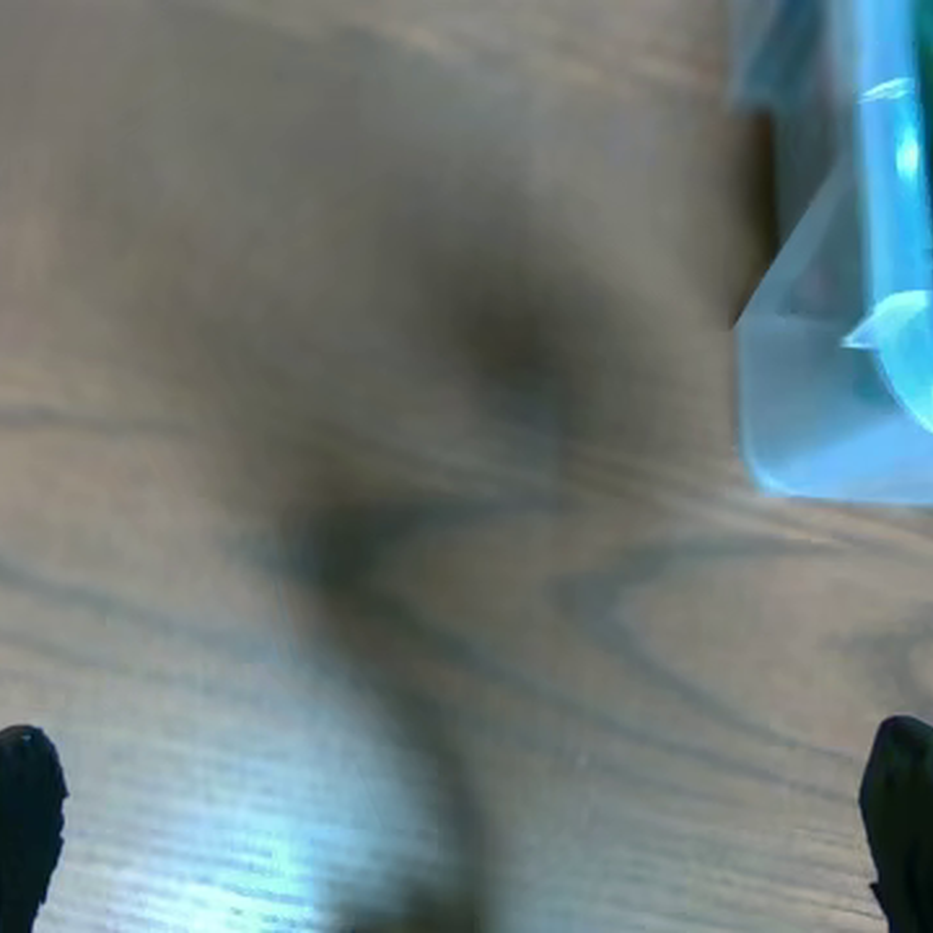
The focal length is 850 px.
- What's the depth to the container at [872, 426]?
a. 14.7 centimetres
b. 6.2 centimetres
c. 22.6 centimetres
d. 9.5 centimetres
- c.
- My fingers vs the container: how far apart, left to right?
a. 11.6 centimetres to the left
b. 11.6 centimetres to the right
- b.
